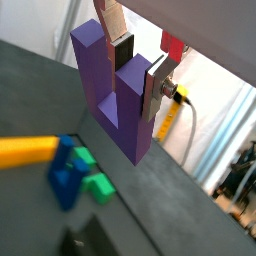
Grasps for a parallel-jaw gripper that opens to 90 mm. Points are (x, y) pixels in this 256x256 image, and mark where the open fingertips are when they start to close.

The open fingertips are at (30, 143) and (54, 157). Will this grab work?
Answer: No

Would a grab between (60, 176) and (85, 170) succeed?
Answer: Yes

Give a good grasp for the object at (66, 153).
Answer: [[49, 157], [75, 152]]

